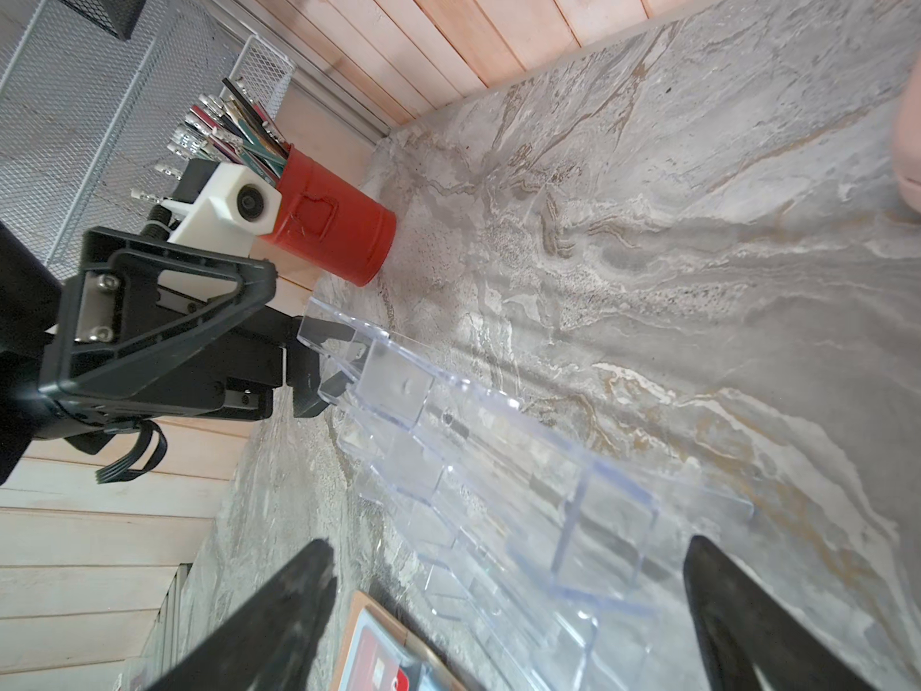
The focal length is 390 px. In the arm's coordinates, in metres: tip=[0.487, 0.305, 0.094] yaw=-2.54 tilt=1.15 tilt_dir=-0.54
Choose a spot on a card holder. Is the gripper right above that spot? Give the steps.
Card holder: at (465, 433)
Spot straight below the gripper: (654, 567)
Error right in the picture ~ -0.107 m
Error up in the picture ~ 0.067 m
Picture right, in the arm's axes = (cos(yaw), sin(yaw)) = (cos(-2.54), sin(-2.54)) = (-0.824, -0.566)
Picture up, in the arm's axes = (-sin(yaw), cos(yaw)) = (0.566, -0.824)
Move = error right * picture right + error up * picture up = -0.107 * (-0.824, -0.566) + 0.067 * (0.566, -0.824) = (0.126, 0.005) m
New position = tip + move = (0.487, 0.305) + (0.126, 0.005) = (0.613, 0.310) m
Distance to move = sqrt(0.126**2 + 0.005**2) = 0.126 m
Lined up (within 0.02 m)? 0.126 >= 0.02, so no
